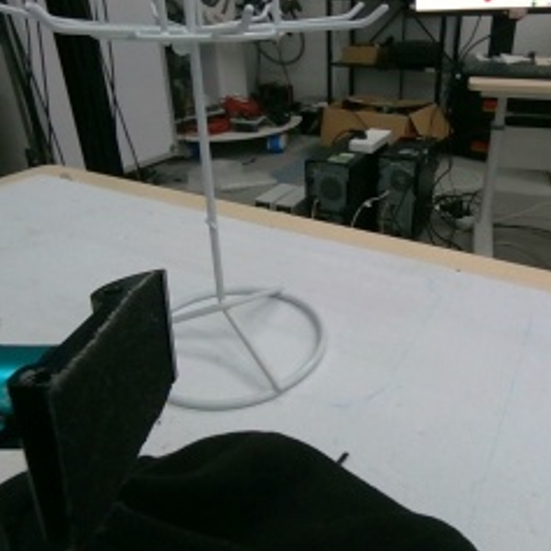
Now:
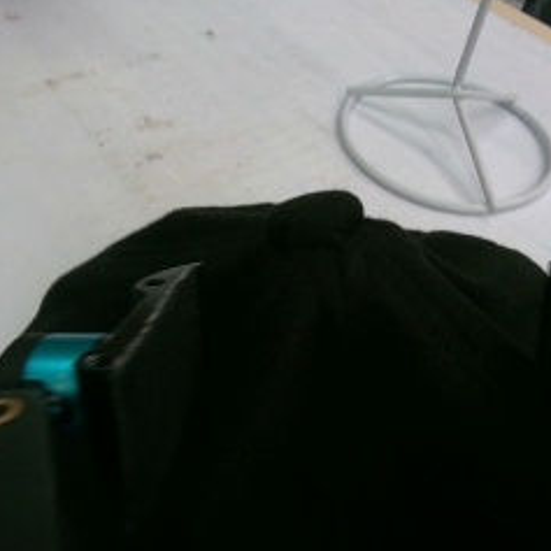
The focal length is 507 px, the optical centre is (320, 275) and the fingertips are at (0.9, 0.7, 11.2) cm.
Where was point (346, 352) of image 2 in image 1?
out of view
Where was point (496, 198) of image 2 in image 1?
[280, 380]
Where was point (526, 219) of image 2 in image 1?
[312, 387]
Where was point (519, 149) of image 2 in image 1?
[295, 329]
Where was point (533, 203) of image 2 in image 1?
[314, 370]
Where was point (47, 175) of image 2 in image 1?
out of view
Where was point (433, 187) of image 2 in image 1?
[226, 389]
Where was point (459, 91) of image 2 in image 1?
[225, 303]
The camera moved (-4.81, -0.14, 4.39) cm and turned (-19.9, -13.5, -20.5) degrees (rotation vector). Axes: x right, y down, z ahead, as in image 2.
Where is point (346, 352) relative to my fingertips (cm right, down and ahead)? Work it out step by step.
Same point in image 1: out of view, so can't triangulate
Depth: about 12.6 cm
Right of the camera = (x - centre x) * depth / focal length = (346 - 320) * 12.6 / 507 = 0.6 cm
Down from the camera = (y - centre y) * depth / focal length = (352 - 275) * 12.6 / 507 = 1.9 cm
From the fingertips = (right, down, depth) - fingertips = (0.6, 1.9, 12.6) - (0.9, 0.7, 11.2) = (-0.3, 1.2, 1.4) cm
Is that point where the fingertips would close? maybe
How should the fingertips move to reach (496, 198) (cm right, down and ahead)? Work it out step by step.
Same point in image 1: (280, 380)
Lens distortion: small
Without the rotation = (280, 380) rotated by (19.9, 13.5, 20.5) degrees = (396, 206)
Disparity in x = 396 - 496 = -100 px
Pixels from centre = 396 - 320 = 76 px
Depth = (focal length * move right - pixels from centre * move ahead) / disparity = (507 * (-4.81) - 76 * 4.39) / (-100) = (-2438.67 - 333.64) / (-100) = -2772.31 / (-100) = 27.7 cm
Right of the camera = (x - centre x) * depth / focal length = (496 - 320) * 27.7 / 507 = 9.6 cm
Down from the camera = (y - centre y) * depth / focal length = (198 - 275) * 27.7 / 507 = -4.2 cm
From the fingertips = (right, down, depth) - fingertips = (9.6, -4.2, 27.7) - (0.9, 0.7, 11.2) = (8.7, -4.9, 16.5) cm
Is that point where the fingertips would close? no
